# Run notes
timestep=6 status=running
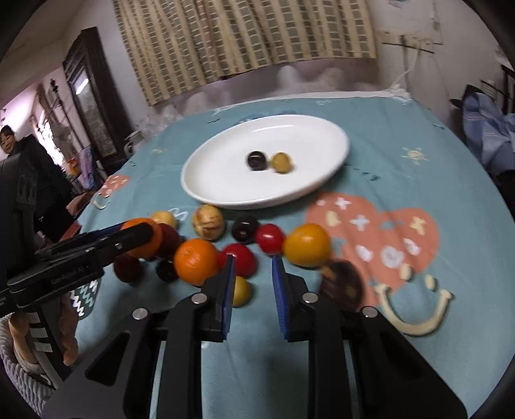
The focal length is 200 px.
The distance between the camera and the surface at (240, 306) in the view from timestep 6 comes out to 15.4 cm.
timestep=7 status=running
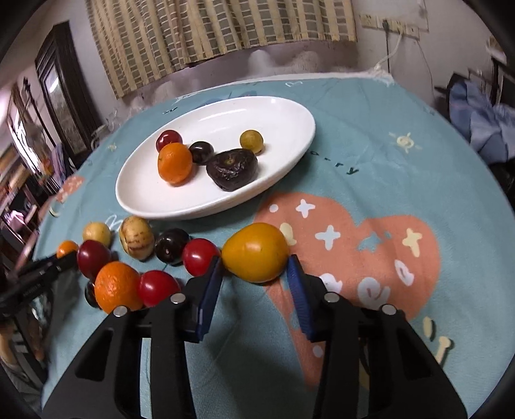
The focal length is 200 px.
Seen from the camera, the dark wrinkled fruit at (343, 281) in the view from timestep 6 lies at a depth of 13.4 cm.
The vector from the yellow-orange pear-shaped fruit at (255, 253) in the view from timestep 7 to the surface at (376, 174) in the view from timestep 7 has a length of 13.2 cm.
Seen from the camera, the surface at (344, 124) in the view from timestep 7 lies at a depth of 22.0 cm.
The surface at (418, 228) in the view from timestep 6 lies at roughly 14.4 cm from the camera.
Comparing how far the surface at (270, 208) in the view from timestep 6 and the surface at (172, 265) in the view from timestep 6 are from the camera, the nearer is the surface at (172, 265) in the view from timestep 6.
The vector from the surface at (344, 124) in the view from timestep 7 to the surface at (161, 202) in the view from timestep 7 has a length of 24.0 cm.
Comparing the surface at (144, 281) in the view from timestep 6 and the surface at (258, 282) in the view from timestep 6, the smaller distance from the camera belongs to the surface at (258, 282) in the view from timestep 6.
